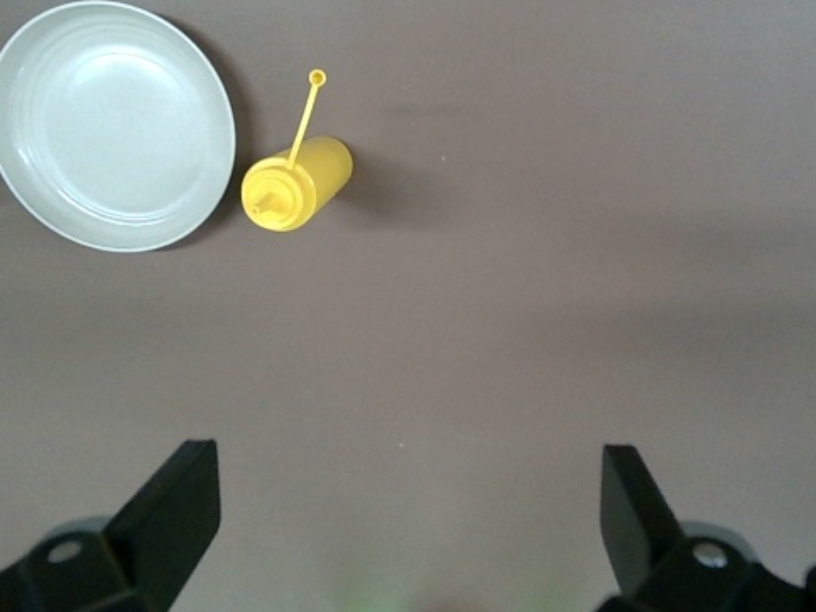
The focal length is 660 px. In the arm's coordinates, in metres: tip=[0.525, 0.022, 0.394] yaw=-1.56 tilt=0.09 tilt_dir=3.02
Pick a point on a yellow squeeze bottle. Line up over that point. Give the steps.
Yellow squeeze bottle: pixel (288, 188)
Spot straight below the gripper: (446, 198)
Error right in the image ≈ -0.093 m
Error up in the image ≈ 0.033 m
Image right, in the arm's axes = (cos(yaw), sin(yaw)) = (cos(-1.56), sin(-1.56)) = (0.011, -1.000)
Image up, in the arm's axes = (-sin(yaw), cos(yaw)) = (1.000, 0.011)
Move = error right * image right + error up * image up = -0.093 * (0.011, -1.000) + 0.033 * (1.000, 0.011) = (0.032, 0.093) m
New position = tip + move = (0.525, 0.022) + (0.032, 0.093) = (0.557, 0.115) m
Length of the move = sqrt(0.032^2 + 0.093^2) = 0.098 m
Lined up already (within 0.02 m)? 0.098 >= 0.02, so no
